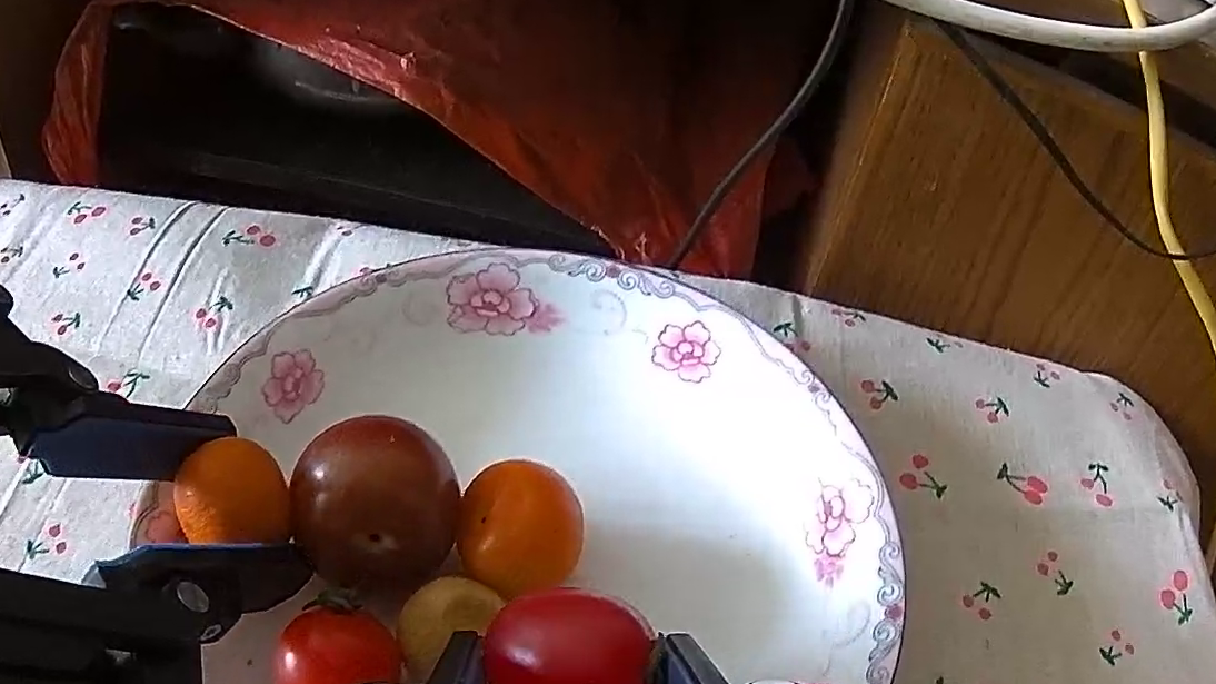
Which way should the small round brown fruit located at (372, 489) slide to reach the nearer side edge of the photo, right or left?
[A] left
[B] right
=> [A]
Turn the picture upside down. Is the tomato located at (569, 654) now to the left or right of the small round brown fruit located at (372, 489)?
[A] right
[B] left
=> [B]
